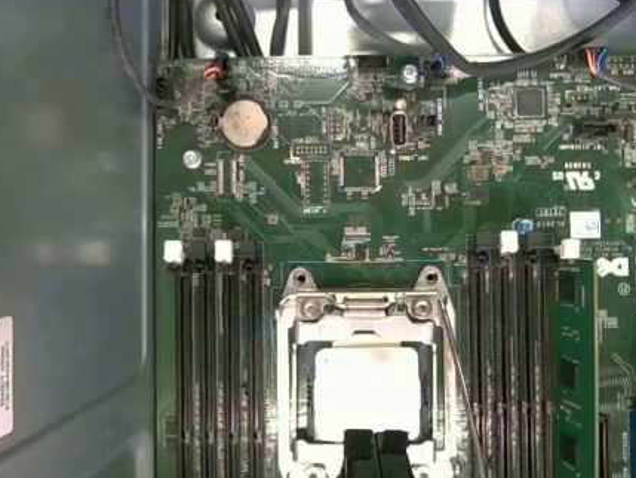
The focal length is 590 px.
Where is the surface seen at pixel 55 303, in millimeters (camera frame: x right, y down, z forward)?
(-78, 19, 178)

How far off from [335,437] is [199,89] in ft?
0.499

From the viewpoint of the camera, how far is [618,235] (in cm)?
24.4

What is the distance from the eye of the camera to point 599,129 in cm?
24.0

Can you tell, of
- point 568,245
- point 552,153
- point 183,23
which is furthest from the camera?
point 183,23

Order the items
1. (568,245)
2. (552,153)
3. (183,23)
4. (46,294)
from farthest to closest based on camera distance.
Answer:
(183,23) → (552,153) → (568,245) → (46,294)

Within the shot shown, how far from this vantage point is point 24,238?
0.160 meters

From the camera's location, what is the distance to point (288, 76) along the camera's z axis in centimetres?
25.5

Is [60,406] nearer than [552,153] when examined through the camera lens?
Yes

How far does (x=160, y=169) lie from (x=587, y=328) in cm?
18.5

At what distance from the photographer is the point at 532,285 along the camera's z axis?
0.243 metres

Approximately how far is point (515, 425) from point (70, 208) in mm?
191

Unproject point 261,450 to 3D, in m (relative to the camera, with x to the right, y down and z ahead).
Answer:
(-0.023, 0.089, 0.250)

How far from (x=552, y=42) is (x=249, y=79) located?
0.138 meters

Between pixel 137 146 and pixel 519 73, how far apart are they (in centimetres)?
16.5

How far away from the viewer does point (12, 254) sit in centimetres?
15.5

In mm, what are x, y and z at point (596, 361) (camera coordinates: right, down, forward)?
(102, 45, 212)

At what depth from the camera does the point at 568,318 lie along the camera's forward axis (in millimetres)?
228

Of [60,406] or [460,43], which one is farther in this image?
[460,43]

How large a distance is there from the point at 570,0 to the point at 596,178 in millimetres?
85

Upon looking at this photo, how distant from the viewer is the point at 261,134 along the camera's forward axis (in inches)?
9.77

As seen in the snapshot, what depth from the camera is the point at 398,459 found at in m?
0.135

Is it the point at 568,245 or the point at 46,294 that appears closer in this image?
the point at 46,294
